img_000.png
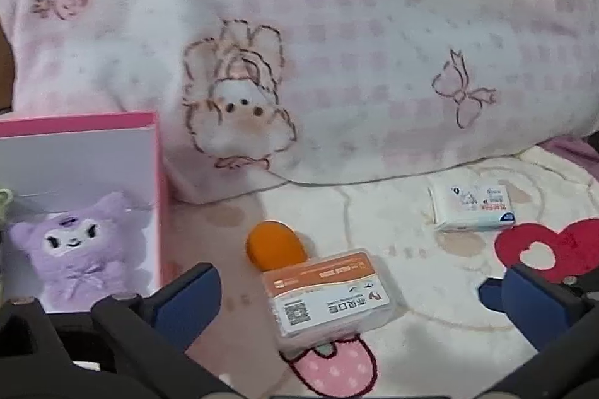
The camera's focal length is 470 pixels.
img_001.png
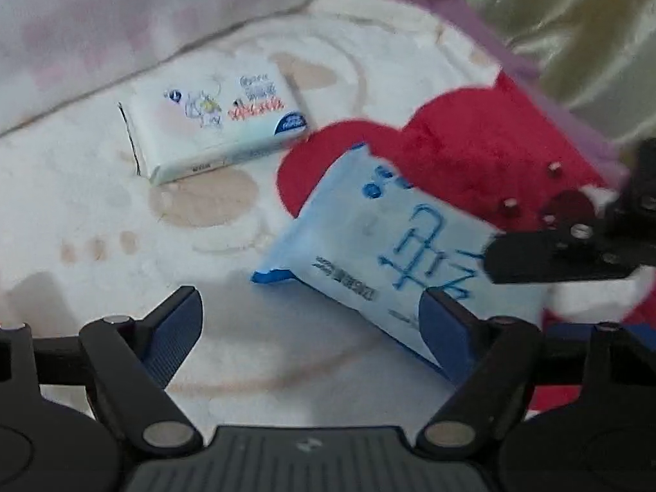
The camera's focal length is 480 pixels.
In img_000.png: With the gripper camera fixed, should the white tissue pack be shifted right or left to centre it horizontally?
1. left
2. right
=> 1
